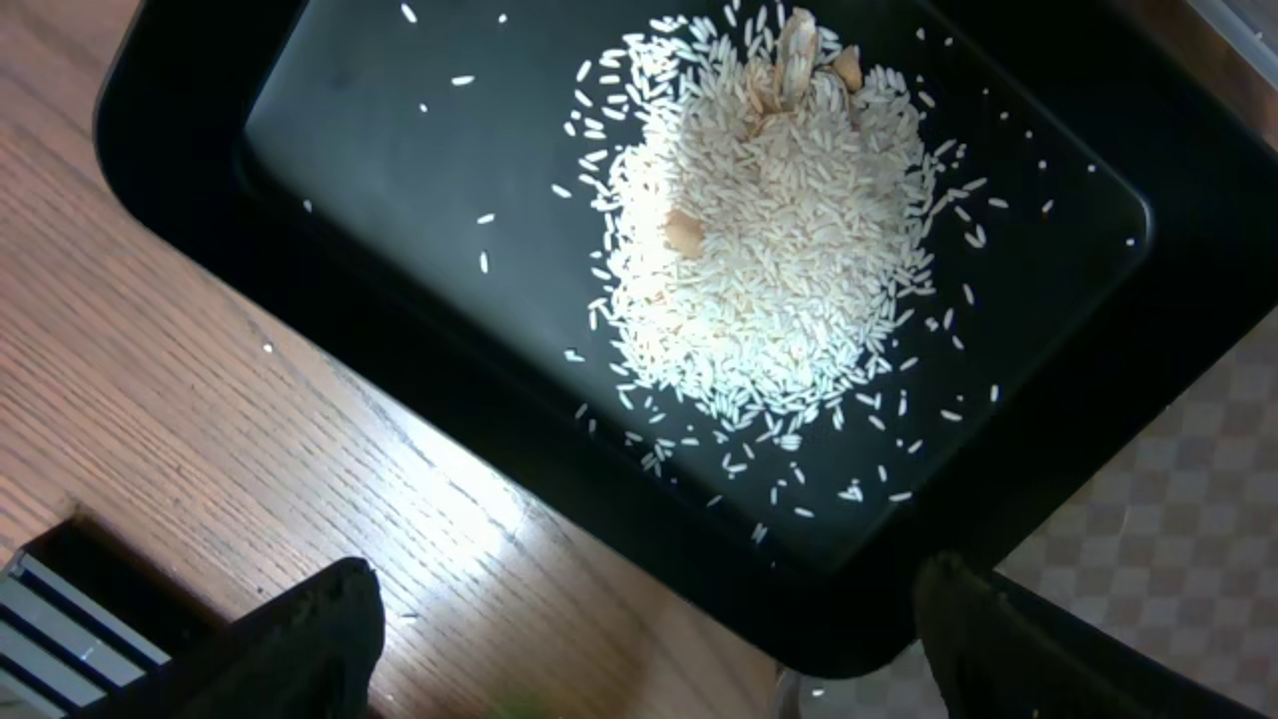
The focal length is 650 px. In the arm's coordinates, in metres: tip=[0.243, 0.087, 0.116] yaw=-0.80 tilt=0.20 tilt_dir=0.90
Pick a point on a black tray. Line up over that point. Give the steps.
Black tray: at (360, 180)
Spot straight below the gripper: (651, 366)
Offset right in the picture ≈ -0.093 m
Offset up in the picture ≈ 0.059 m
Picture right, in the arm's axes = (cos(yaw), sin(yaw)) = (cos(-0.80), sin(-0.80)) = (0.697, -0.717)
Picture up, in the arm's axes = (-sin(yaw), cos(yaw)) = (0.717, 0.697)
Move = offset right * picture right + offset up * picture up = -0.093 * (0.697, -0.717) + 0.059 * (0.717, 0.697) = (-0.023, 0.108) m
Target = tip + move = (0.243, 0.087) + (-0.023, 0.108) = (0.220, 0.195) m
Length of the move = sqrt((-0.023)^2 + 0.108^2) = 0.110 m
Already lined up (within 0.02 m)? 0.110 >= 0.02, so no
